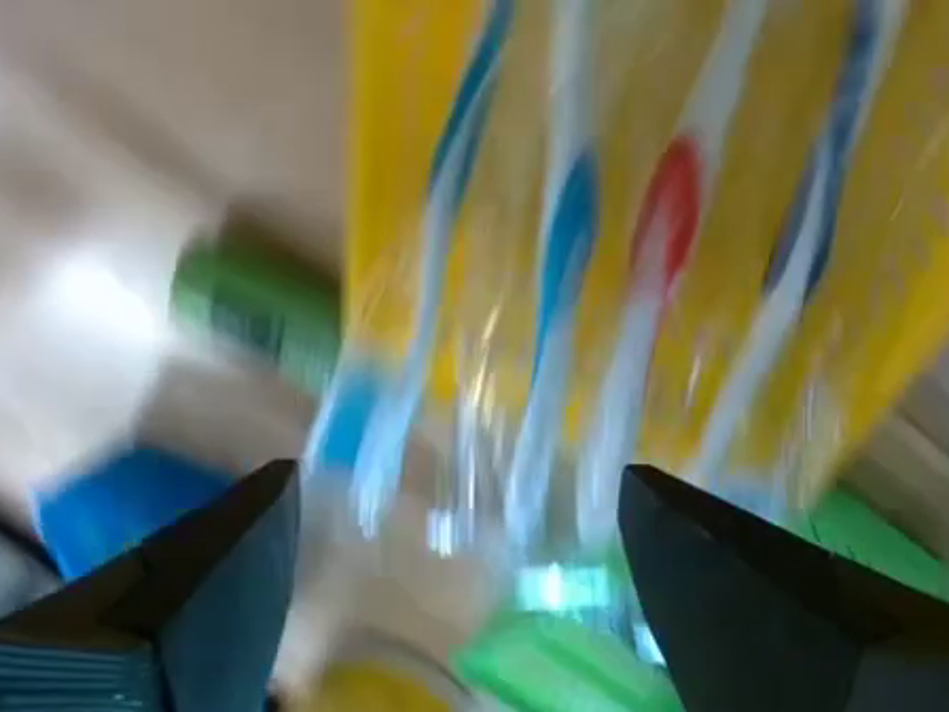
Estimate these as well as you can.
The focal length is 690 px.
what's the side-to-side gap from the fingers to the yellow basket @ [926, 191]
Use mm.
It's 89 mm right.
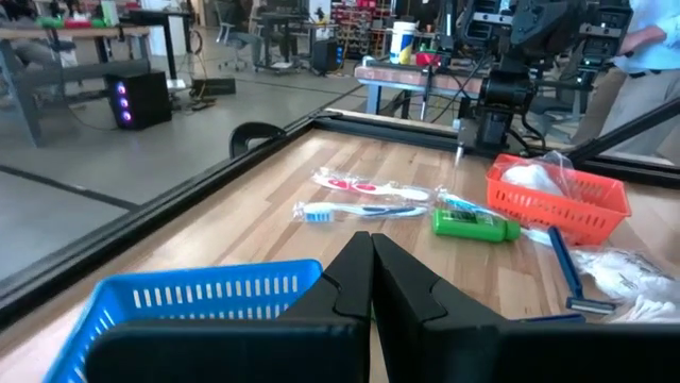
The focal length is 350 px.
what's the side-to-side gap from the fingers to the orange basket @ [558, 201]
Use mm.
It's 251 mm right.
